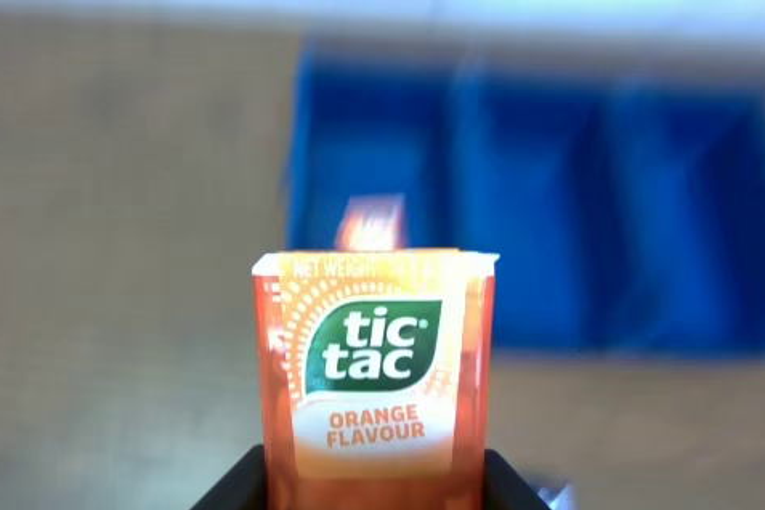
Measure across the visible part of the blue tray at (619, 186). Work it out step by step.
Actual size ≈ 16.7 cm
Opposite edges: (553, 350), (572, 84)
Size in pixels = sqrt((572 - 553)^2 + (350 - 84)^2) = 267 px
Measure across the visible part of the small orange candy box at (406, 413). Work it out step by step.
Actual size ≈ 3.5 cm
Opposite edges: (263, 413), (485, 413)
Size in pixels = 485 - 263 = 222 px
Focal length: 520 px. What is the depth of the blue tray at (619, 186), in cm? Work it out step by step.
Depth = focal length * actual size / size in pixels = 520 * 16.7 / 267 = 32.5 cm
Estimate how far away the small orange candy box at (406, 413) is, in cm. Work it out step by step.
Depth = focal length * actual size / size in pixels = 520 * 3.5 / 222 = 8.2 cm
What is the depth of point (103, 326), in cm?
31.4
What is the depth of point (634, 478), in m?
0.31
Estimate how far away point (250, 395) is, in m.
0.31
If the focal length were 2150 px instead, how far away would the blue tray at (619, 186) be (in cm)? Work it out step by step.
Depth = focal length * actual size / size in pixels = 2150 * 16.7 / 267 = 134.5 cm
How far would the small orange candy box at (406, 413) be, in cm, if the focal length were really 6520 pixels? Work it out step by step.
Depth = focal length * actual size / size in pixels = 6520 * 3.5 / 222 = 102.8 cm
